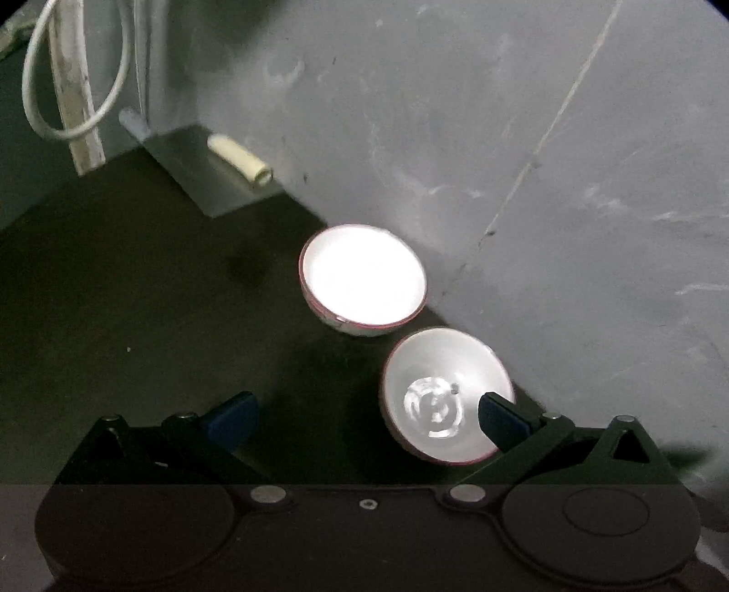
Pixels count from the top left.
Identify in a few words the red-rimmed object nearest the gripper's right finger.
A white bowl
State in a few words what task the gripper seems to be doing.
Reaching for a bowl
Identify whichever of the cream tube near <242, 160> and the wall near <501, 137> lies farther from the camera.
The cream tube
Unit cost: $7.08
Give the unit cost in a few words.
$7.08
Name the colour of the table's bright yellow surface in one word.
Black
